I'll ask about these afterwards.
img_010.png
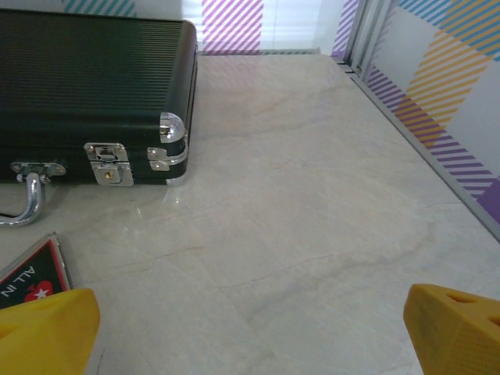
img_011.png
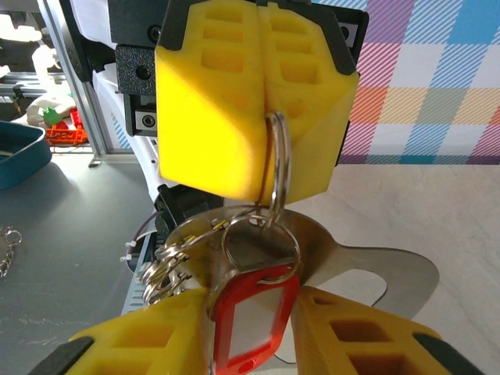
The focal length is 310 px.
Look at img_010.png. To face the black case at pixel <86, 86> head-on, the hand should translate 12.2 cm to the left and 4.0 cm up.
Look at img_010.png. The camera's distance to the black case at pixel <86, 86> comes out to 22.8 cm.
